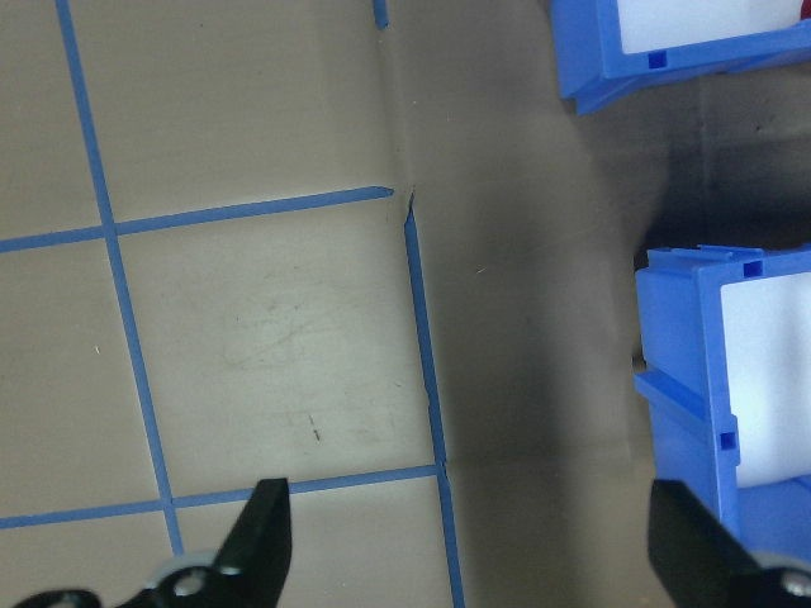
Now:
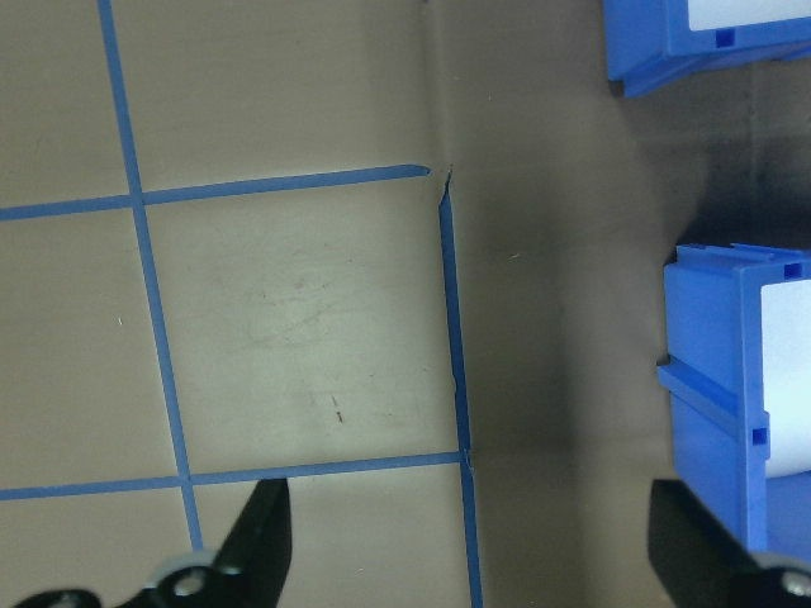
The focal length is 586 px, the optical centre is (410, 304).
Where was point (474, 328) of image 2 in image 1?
[444, 343]
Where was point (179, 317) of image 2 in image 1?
[155, 343]
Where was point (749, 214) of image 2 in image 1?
[705, 221]
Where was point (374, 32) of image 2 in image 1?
[333, 60]
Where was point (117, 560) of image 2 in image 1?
[103, 586]
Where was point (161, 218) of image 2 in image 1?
[134, 247]
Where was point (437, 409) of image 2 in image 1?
[412, 423]
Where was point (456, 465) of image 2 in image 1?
[434, 478]
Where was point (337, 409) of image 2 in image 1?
[314, 428]
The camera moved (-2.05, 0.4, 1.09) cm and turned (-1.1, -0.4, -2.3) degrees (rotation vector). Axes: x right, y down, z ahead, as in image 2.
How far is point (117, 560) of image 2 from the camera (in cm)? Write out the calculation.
Same point in image 1: (103, 586)
Lens distortion: small
Corrected for the turn = (103, 586) rotated by (1.1, 0.4, 2.3) degrees = (100, 559)
Disparity in x = 100 - 117 = -17 px
Pixels from centre = 100 - 410 = -310 px
Depth = (focal length × move right - pixels from centre × move ahead) / disparity = (586 × (-2.05) - (-310) × 1.09) / (-17) = (-1201.3 - (-337.9)) / (-17) = -863.4 / (-17) = 50.8 cm
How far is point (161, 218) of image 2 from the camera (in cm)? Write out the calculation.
Same point in image 1: (134, 247)
Lens distortion: small
Corrected for the turn = (134, 247) rotated by (1.1, 0.4, 2.3) degrees = (141, 225)
Disparity in x = 141 - 161 = -20 px
Pixels from centre = 141 - 410 = -269 px
Depth = (focal length × move right - pixels from centre × move ahead) / disparity = (586 × (-2.05) - (-269) × 1.09) / (-20) = (-1201.3 - (-293.21)) / (-20) = -908.09 / (-20) = 45.4 cm
